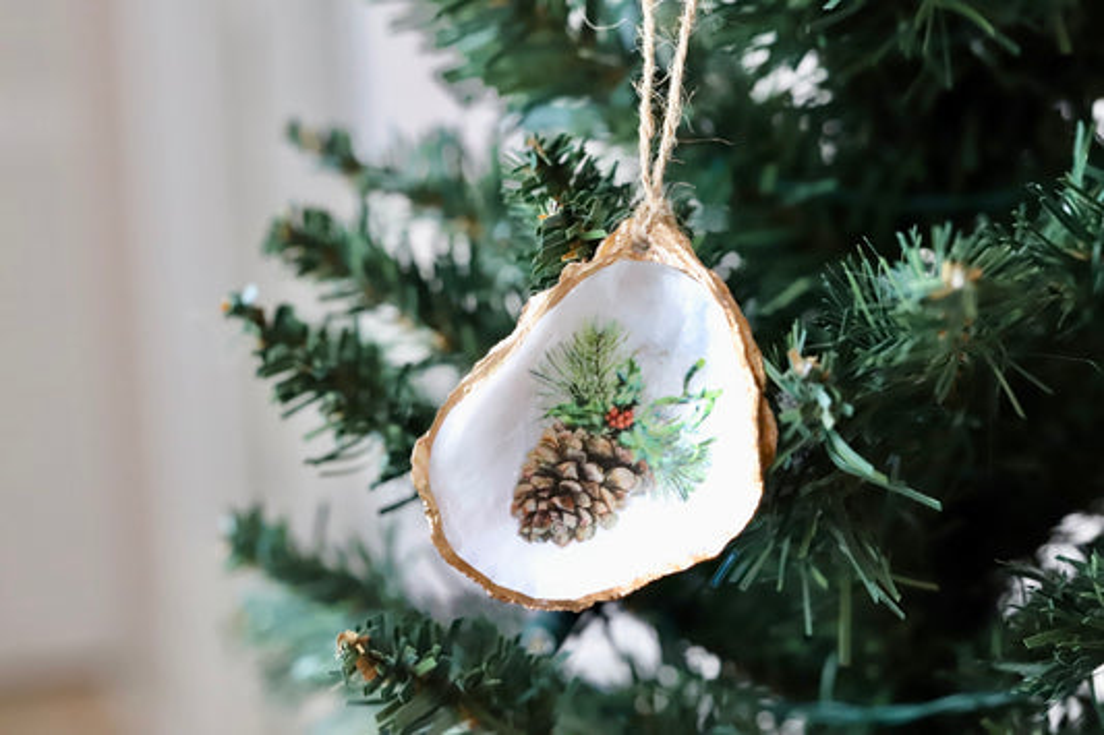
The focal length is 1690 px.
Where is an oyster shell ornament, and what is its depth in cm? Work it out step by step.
Pixel: (603, 431)
Endpoints: (483, 584), (719, 282)
Span in the image = √((719 − 483)² + (584 − 282)²) = 383 px
Physical span ≈ 7.0 cm
Distance = focal length × physical span ÷ span in the image = 1690 × 7.0 ÷ 383 = 30.9 cm
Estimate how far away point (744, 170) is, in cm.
37.7
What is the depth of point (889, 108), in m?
0.38
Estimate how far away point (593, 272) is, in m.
0.30
